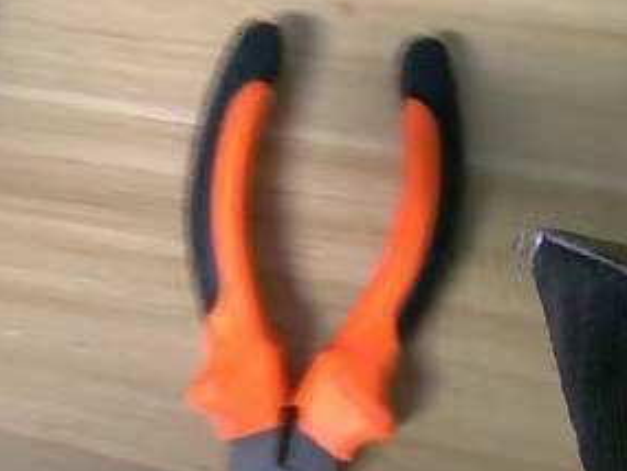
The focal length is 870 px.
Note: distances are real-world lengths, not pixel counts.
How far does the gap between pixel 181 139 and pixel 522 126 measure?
0.240 feet

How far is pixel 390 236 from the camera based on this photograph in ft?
0.613

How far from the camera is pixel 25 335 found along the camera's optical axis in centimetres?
18.7

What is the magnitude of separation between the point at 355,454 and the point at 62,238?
0.257ft

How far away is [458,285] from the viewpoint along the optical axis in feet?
0.611

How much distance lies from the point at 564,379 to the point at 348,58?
0.365 ft

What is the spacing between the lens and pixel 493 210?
188mm

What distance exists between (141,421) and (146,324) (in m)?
0.021

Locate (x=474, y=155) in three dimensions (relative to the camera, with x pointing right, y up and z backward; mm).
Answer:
(33, 17, -191)

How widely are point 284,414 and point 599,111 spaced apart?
90mm

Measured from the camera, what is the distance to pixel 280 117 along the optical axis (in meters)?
0.196

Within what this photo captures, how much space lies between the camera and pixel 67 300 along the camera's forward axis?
18.8 centimetres

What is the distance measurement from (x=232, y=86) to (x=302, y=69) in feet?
0.056

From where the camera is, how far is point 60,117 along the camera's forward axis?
197mm

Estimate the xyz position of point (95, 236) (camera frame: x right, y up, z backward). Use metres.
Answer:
(-0.049, 0.000, -0.191)

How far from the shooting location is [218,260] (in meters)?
0.182

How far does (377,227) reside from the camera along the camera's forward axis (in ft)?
0.626

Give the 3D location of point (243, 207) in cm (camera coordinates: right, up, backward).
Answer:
(-1.5, 0.6, -18.7)
